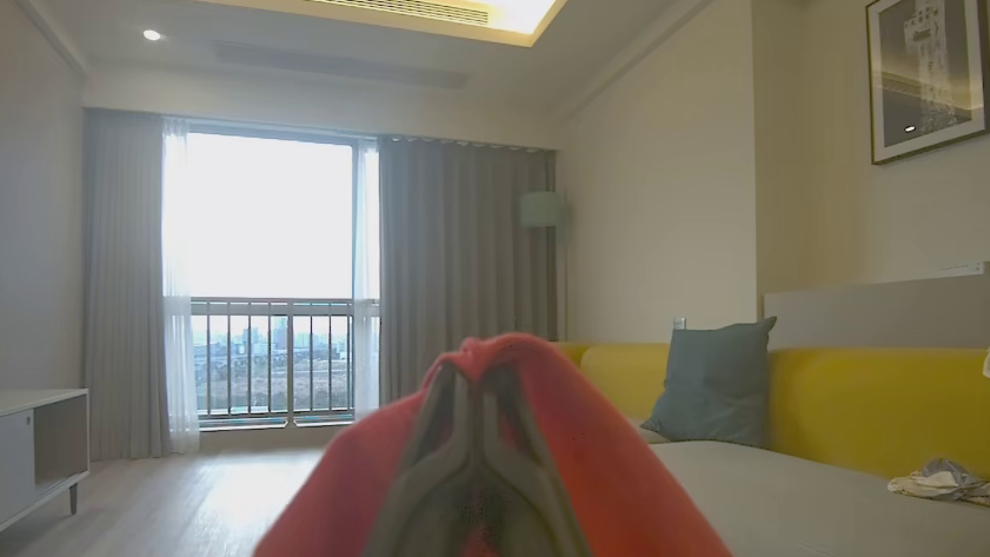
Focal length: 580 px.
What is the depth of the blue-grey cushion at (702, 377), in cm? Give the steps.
True size ≈ 35.7 cm
Edge pixels: (665, 375), (767, 382)
Apparent size = √((767 - 665)² + (382 - 375)²) = 102 px
Distance from the camera = focal length · true size / apparent size = 580 · 35.7 / 102 = 203.0 cm
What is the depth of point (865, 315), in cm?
178.9
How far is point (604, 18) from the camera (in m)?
2.848
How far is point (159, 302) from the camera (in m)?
3.103
